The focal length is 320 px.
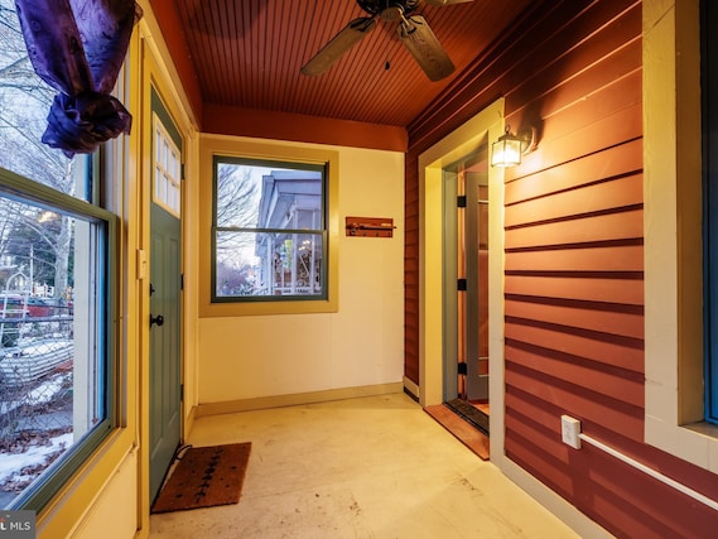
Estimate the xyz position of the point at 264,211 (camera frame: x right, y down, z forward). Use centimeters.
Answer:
(-86, -53, 289)

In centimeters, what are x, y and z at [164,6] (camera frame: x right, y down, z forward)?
(-95, -129, 155)

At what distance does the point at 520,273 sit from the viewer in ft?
6.06

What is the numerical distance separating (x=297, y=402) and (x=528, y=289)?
7.02 feet

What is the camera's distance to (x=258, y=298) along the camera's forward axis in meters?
2.83

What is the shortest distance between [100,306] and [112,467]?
0.58 m

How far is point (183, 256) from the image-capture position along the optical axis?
2352 millimetres

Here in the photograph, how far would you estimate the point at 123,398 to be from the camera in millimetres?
1233

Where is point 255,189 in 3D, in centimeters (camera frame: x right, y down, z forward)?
(-94, -72, 290)

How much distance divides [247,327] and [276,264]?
0.62m

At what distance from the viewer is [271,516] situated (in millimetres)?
1577

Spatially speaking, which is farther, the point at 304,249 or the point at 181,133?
the point at 304,249

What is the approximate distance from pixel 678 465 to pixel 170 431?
245 cm

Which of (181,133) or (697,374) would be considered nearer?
(697,374)

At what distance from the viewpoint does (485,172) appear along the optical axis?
2.96m

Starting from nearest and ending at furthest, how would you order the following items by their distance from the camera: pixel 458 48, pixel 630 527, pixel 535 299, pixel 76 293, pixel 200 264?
1. pixel 76 293
2. pixel 630 527
3. pixel 535 299
4. pixel 458 48
5. pixel 200 264

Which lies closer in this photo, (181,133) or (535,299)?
(535,299)

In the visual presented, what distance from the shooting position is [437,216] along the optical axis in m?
2.85

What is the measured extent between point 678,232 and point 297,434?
240 centimetres

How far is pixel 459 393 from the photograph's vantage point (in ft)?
9.61

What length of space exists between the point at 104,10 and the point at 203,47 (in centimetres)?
143

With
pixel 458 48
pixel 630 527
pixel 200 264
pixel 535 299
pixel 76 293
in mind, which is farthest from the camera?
pixel 200 264

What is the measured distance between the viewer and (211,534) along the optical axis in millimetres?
1470
